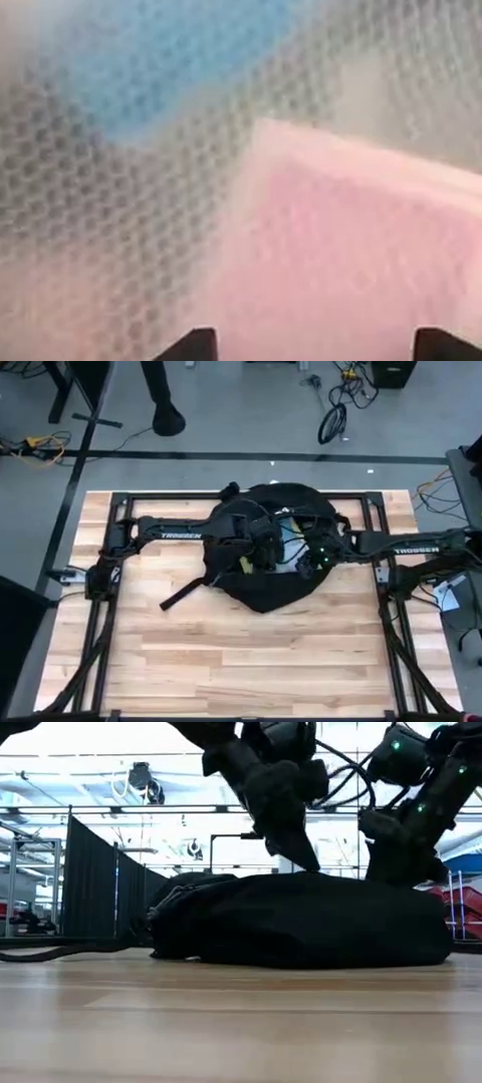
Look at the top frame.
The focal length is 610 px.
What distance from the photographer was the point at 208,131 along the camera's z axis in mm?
157

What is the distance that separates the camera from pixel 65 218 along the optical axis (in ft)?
0.514

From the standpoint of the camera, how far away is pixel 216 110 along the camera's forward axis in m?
0.158

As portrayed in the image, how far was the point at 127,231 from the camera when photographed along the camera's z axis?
0.153 metres

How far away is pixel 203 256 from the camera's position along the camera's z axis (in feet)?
0.484

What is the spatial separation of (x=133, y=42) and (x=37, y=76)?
2.7 centimetres

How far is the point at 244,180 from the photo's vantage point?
0.497 feet

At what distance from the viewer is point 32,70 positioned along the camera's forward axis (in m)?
0.166

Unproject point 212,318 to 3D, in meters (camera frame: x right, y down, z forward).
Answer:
(-0.007, 0.032, 0.142)

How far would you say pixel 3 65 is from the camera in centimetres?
16.7

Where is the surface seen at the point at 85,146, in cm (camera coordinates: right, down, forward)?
(-4.0, -0.8, 16.0)

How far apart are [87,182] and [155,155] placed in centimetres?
1.9

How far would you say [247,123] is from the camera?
156 mm

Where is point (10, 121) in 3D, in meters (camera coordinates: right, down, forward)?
(-0.060, -0.015, 0.164)

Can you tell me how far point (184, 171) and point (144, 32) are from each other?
0.039m

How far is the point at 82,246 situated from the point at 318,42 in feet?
0.257
